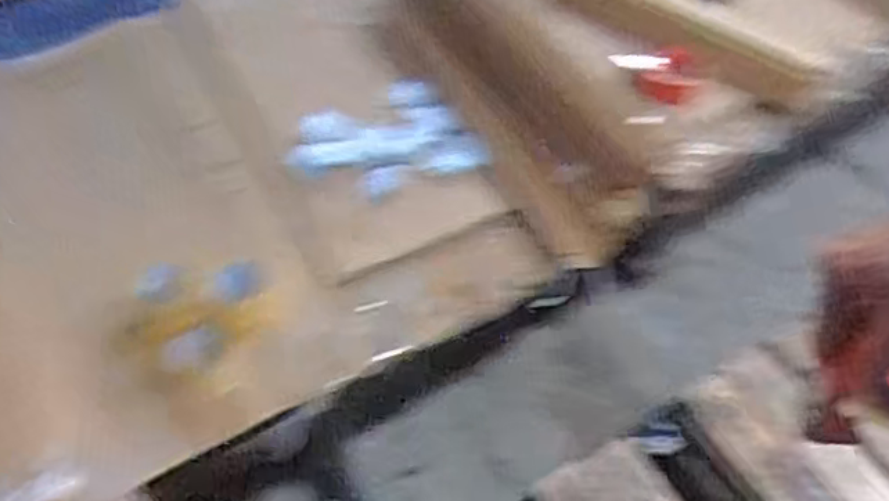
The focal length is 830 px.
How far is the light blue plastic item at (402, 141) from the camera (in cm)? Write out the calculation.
Edge pixels: (290, 166), (455, 114)
Physical size: about 29.4 cm
Apparent size = sqrt((455 - 290)^2 + (166 - 114)^2) = 173 px
Distance from the camera = focal length * physical size / apparent size = 830 * 29.4 / 173 = 141.1 cm
